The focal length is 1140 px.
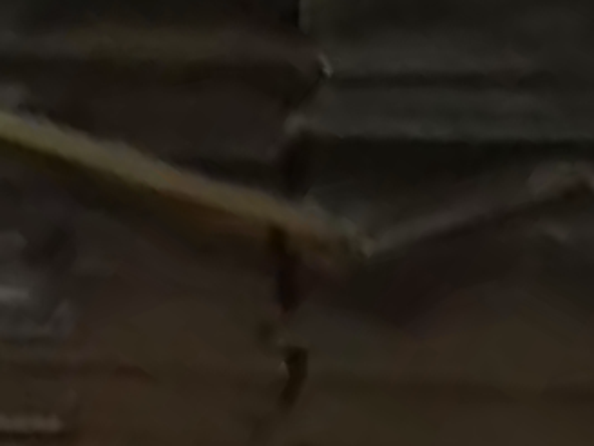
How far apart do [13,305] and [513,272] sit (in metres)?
0.17

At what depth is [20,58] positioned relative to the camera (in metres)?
0.34

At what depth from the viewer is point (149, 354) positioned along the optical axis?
38.9 cm

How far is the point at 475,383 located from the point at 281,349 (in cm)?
6.6

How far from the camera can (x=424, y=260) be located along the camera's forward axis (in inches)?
15.28

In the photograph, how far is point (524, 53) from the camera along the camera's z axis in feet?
1.15

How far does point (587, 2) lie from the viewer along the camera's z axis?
345 millimetres

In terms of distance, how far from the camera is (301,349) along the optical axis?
39.7 cm

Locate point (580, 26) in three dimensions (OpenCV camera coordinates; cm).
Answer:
(7.9, -5.6, 34.8)

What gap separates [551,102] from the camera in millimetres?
357

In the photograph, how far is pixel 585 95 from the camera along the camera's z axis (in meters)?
0.36

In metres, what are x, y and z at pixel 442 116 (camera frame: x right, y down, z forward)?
(0.043, -0.032, 0.358)

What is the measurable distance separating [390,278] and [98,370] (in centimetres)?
10.4

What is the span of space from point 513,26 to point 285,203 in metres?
0.09

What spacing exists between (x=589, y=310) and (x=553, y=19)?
100 millimetres

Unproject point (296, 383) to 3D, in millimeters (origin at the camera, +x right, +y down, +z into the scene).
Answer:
(-1, 56, 401)

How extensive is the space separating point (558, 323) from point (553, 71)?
88 millimetres

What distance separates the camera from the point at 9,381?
38.1 cm
